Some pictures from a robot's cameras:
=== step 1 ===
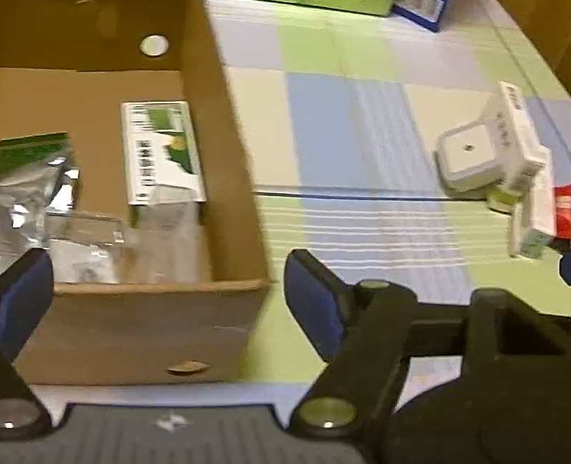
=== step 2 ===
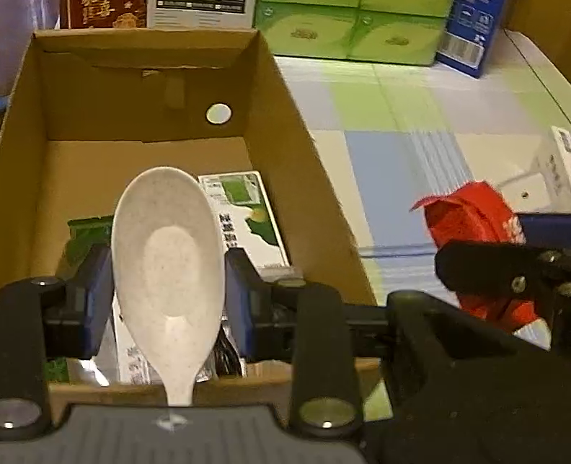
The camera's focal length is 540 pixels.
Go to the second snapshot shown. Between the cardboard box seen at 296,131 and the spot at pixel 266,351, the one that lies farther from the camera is the cardboard box seen at 296,131.
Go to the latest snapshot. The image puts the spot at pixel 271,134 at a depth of 46.1 cm.
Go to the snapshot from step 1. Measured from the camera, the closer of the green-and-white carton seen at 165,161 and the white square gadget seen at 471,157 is the green-and-white carton.
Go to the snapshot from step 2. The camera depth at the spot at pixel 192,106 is 51.0 cm.
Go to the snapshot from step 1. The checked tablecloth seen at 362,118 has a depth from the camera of 56.1 cm.
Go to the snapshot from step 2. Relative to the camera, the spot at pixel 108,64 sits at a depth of 45.0 cm.
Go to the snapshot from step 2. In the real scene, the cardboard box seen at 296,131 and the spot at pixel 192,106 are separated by 16.1 cm, point to point.
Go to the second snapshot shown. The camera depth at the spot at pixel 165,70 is 46.9 cm.
